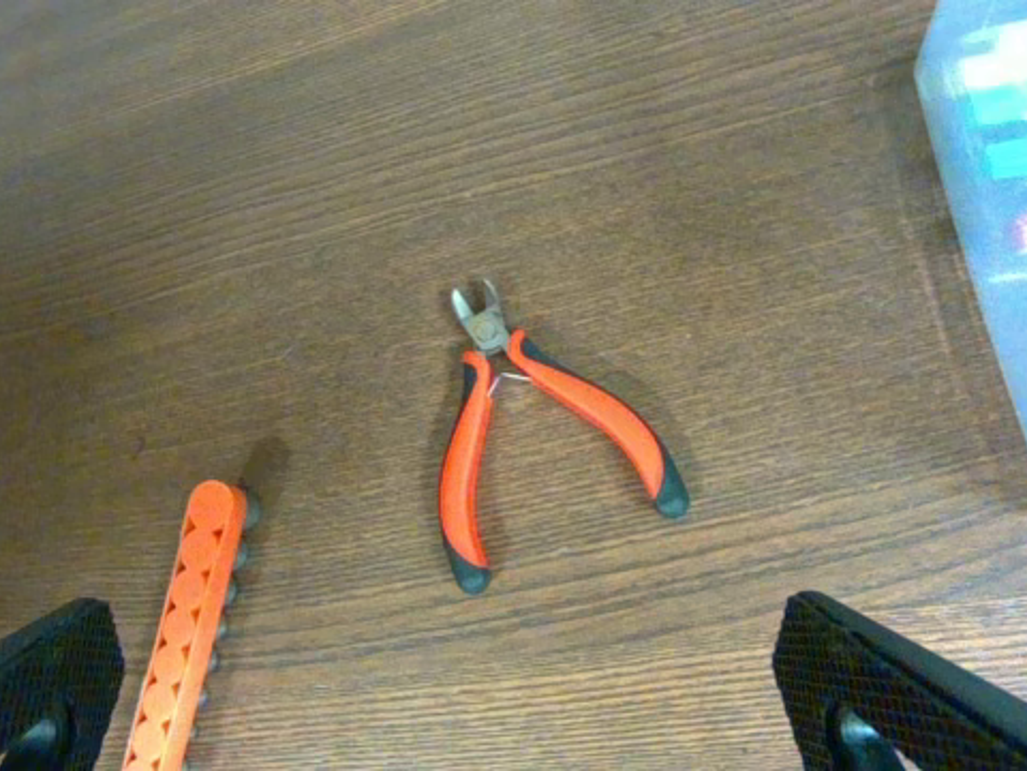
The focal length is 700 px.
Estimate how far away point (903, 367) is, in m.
0.215
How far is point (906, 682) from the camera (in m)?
0.070
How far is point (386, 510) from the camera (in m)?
0.255
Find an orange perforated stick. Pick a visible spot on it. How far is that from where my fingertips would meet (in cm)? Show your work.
Where the fingertips would meet: pixel (446, 633), depth ~ 9.5 cm
Orange perforated stick: pixel (217, 510), depth ~ 25.1 cm
Ahead = object depth - fingertip depth = 25.1 - 9.5 = 15.6 cm
Right of the fingertips ~ -8.5 cm
Down from the fingertips ~ 1.1 cm
Total distance = sqrt(ahead**2 + right**2 + down**2) = sqrt(15.6**2 + (-8.5)**2 + 1.1**2) = 17.8 cm
